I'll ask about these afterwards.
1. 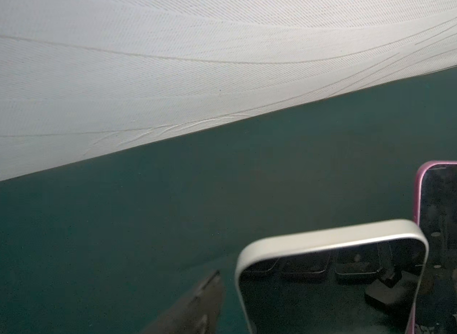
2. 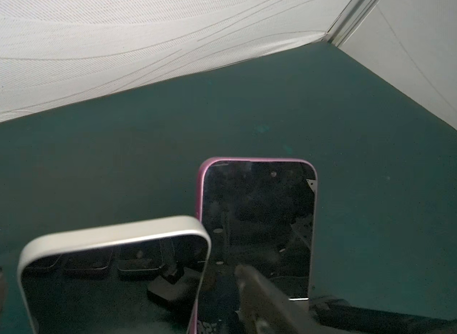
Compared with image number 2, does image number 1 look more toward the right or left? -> left
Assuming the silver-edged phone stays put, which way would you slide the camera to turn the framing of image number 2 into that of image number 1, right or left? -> left
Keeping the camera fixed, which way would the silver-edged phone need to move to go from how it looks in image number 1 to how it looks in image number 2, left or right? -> left
